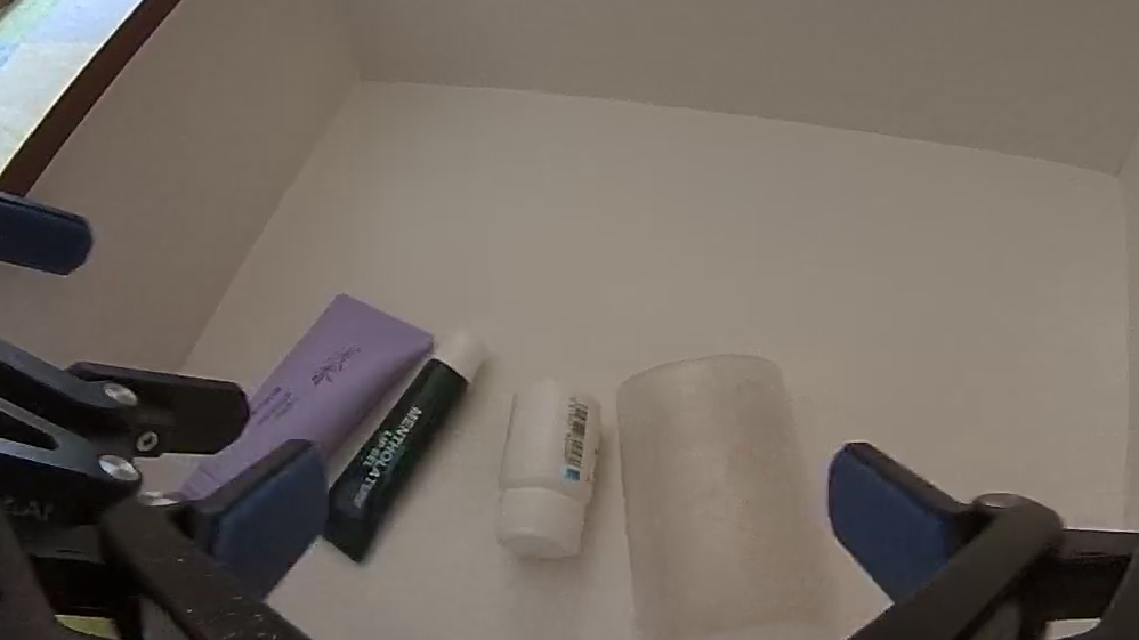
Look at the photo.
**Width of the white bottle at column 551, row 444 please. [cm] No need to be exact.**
3 cm.

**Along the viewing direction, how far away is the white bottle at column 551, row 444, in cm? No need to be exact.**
24 cm.

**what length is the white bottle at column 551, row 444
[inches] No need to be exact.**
2 in.

